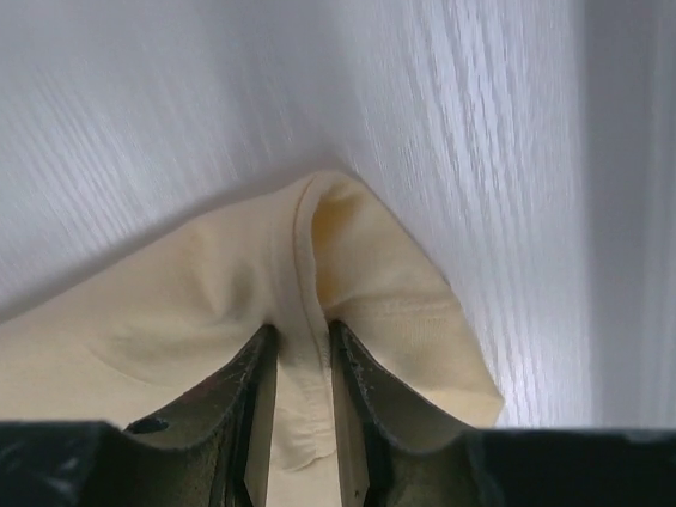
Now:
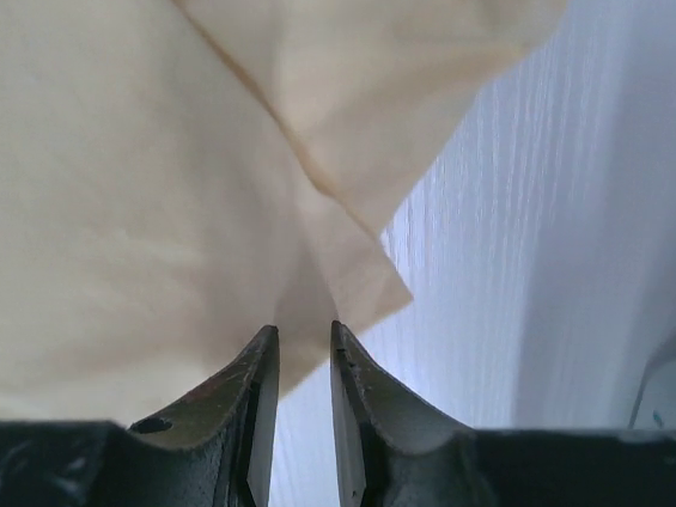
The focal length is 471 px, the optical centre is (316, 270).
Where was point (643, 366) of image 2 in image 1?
out of view
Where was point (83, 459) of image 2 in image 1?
on the gripper
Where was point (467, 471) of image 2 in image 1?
on the gripper
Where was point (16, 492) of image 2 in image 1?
on the gripper
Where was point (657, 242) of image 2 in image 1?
out of view
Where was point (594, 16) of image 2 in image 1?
out of view
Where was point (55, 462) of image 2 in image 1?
on the gripper
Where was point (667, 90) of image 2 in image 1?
out of view
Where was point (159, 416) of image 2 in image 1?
on the gripper
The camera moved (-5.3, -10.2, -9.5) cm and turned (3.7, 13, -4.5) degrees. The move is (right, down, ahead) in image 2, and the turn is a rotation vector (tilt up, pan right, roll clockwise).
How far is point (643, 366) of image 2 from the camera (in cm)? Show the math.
Same point in image 1: out of view, so can't triangulate
Estimated depth ≈ 20.7 cm
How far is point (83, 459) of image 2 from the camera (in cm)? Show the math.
Same point in image 1: it moves with the camera, so can't triangulate
Estimated depth ≈ 3.2 cm
